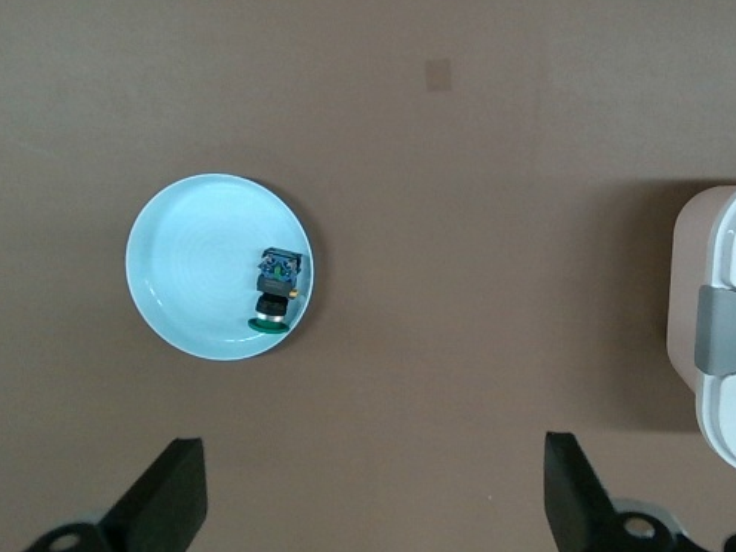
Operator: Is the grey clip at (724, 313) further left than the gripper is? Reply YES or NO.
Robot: NO
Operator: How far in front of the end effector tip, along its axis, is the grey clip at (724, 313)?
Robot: 242 mm
